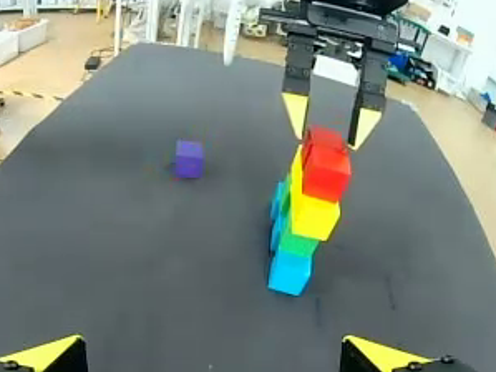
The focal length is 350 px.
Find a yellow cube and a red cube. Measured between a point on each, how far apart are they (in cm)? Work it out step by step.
Yellow cube: pixel (312, 218), depth ≈ 26.4 cm
Red cube: pixel (327, 168), depth ≈ 24.8 cm
Offset in the image plane ≈ 3.7 cm
Depth offset = 26.4 - 24.8 = 1.6 cm
Distance = sqrt(offset in the image plane^2 + depth offset^2) = sqrt(3.7^2 + 1.6^2) = 4.0 cm
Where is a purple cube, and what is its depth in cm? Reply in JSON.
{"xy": [188, 151], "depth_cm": 38.4}
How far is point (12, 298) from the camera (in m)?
0.251
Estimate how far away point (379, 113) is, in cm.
25.7
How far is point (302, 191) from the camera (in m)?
0.269
